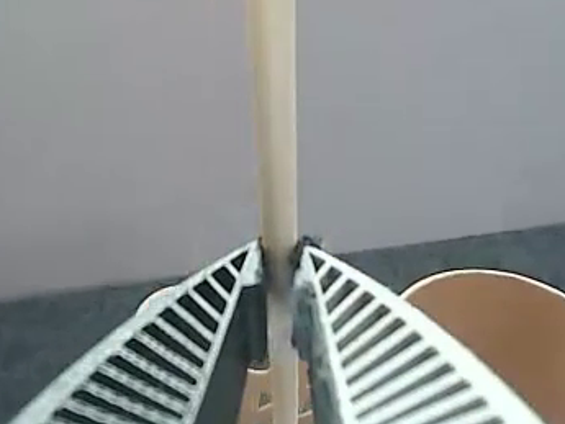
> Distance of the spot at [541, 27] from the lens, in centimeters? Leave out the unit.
45.8
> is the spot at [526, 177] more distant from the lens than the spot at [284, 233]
Yes
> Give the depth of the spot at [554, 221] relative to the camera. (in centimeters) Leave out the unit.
58.9
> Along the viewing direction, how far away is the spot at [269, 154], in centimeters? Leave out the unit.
12.1
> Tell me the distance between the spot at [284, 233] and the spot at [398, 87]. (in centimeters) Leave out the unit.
34.0
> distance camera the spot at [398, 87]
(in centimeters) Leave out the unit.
44.9
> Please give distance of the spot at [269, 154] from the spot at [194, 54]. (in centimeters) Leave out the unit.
28.1
